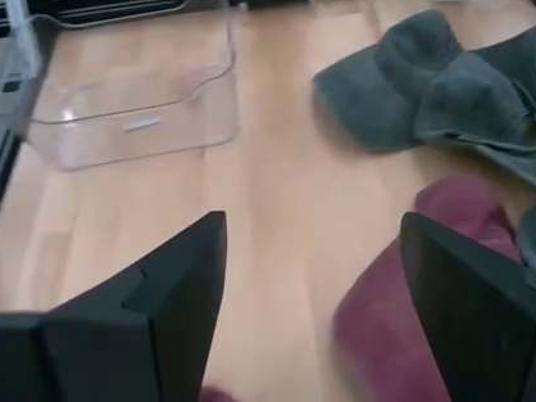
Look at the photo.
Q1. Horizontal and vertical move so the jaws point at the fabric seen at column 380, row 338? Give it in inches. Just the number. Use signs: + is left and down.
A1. -2.8, 6.7

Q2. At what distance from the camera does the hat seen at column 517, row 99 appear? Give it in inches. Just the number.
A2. 17.7

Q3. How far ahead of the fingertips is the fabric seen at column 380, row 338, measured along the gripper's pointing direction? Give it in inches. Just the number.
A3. 5.9

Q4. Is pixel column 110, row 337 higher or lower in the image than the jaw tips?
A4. lower

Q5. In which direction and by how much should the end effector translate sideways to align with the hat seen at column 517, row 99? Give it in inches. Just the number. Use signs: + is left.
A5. -10.1

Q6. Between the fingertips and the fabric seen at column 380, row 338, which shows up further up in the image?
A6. the fingertips

